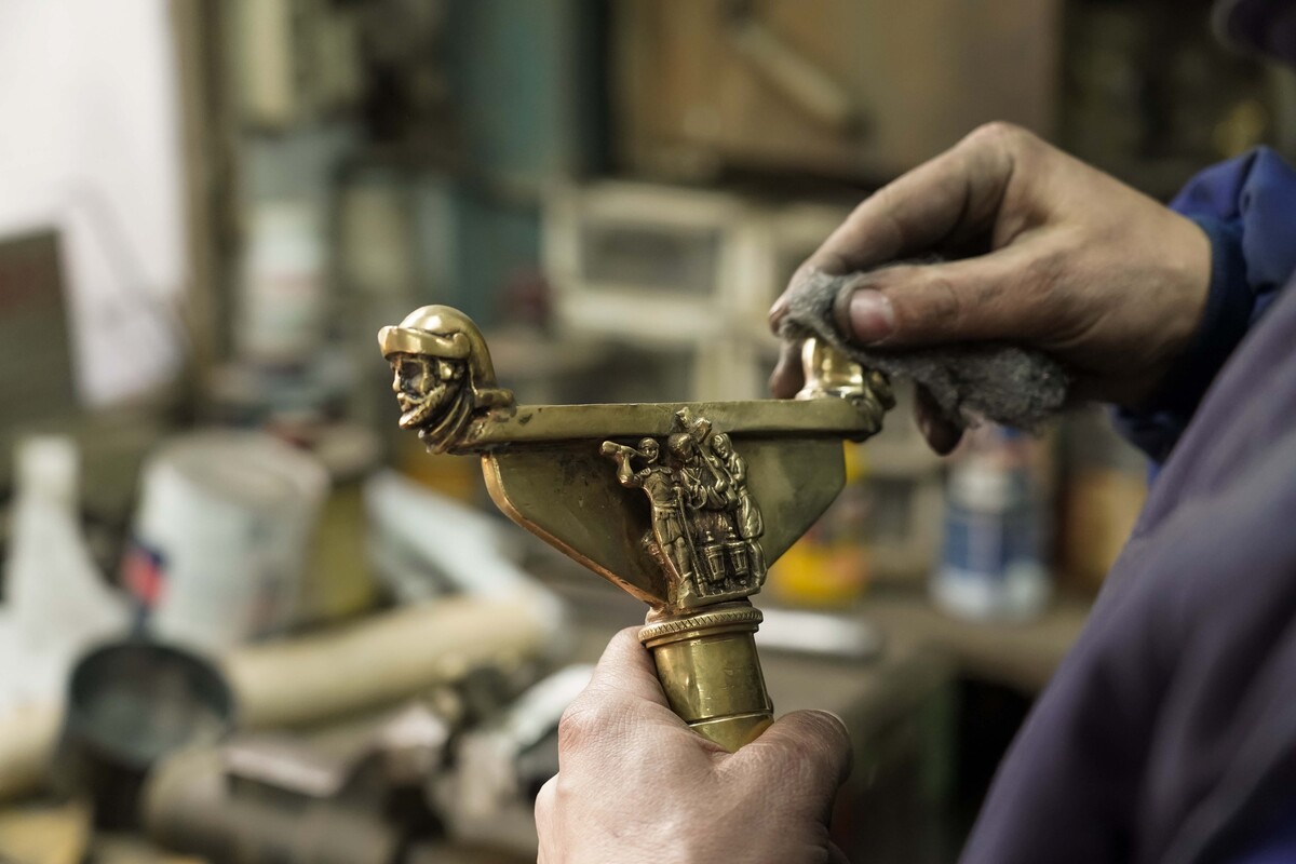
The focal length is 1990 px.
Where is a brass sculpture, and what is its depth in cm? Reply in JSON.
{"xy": [650, 493], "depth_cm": 68.3}
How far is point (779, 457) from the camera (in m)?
0.722
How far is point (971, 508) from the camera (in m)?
1.527
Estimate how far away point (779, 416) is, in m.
0.716
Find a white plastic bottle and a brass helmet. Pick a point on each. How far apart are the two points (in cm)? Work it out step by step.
White plastic bottle: at (993, 532), depth ≈ 152.4 cm
Brass helmet: at (441, 341), depth ≈ 65.5 cm
Gap across the image ≈ 35.0 cm
Depth gap = 152.4 − 65.5 = 86.9 cm
Straight-line distance = √(gap across the image² + depth gap²) = √(35.0² + 86.9²) = 93.7 cm
